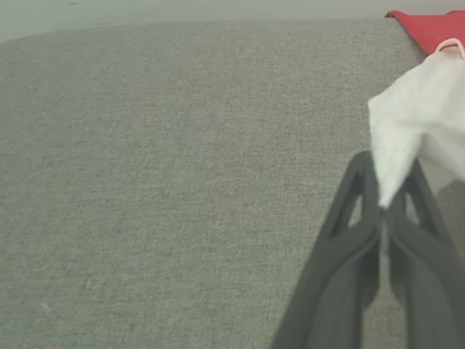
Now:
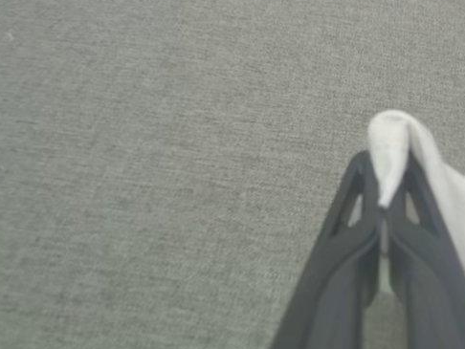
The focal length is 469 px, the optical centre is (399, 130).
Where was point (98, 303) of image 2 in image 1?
out of view
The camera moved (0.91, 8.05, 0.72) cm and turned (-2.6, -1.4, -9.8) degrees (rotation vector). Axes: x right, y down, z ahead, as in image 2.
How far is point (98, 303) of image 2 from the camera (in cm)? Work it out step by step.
Match in image 1: out of view, so can't triangulate
Estimated depth ≈ 12.8 cm
